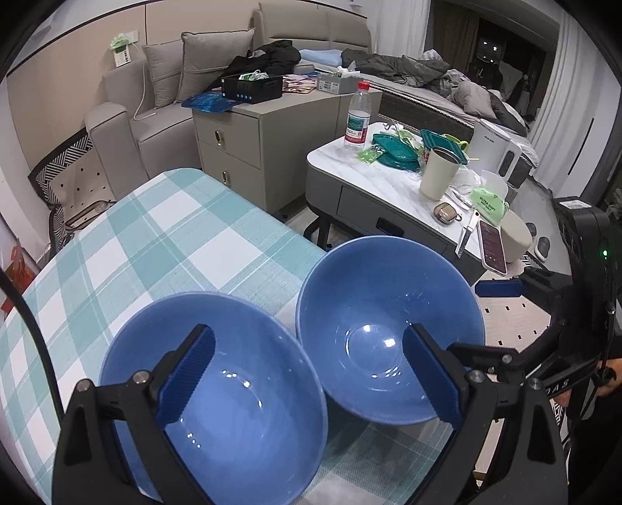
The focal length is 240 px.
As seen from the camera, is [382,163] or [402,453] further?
[382,163]

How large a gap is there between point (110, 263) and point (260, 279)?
246 millimetres

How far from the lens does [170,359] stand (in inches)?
3.00

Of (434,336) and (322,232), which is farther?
(322,232)

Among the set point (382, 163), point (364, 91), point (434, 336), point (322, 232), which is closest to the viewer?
point (434, 336)

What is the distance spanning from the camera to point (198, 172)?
0.413 m

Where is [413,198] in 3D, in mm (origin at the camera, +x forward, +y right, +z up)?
(551, 263, 151)

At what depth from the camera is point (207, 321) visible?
16.8cm

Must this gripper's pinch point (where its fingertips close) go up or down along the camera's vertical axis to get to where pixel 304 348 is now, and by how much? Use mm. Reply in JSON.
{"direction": "down", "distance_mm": 26}

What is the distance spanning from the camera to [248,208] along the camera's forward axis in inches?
13.91

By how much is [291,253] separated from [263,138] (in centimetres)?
42.2

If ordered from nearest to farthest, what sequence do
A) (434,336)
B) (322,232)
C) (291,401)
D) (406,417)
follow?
(406,417) → (291,401) → (434,336) → (322,232)

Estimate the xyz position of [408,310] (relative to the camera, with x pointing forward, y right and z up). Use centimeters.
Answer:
(23.3, 10.5, -5.6)

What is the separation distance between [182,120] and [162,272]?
0.939 m

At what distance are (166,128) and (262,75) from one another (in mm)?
565

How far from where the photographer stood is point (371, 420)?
12.3 centimetres

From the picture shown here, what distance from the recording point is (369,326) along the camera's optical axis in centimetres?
23.4

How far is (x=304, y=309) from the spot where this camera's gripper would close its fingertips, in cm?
4.5

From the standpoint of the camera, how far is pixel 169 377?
0.067m

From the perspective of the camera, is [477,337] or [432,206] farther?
[432,206]

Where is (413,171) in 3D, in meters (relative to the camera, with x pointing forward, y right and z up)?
(0.641, 0.316, 0.263)

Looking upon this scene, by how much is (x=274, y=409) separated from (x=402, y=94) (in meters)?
1.554

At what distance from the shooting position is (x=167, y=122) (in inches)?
32.74

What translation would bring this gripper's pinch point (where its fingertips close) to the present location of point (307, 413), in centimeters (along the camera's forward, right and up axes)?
(0.4, -0.1, -6.9)

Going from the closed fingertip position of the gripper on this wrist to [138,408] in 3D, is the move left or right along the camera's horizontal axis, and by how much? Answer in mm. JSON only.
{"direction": "left", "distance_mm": 53}

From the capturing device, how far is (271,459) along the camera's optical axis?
13.3 cm

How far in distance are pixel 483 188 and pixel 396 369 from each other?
0.607m
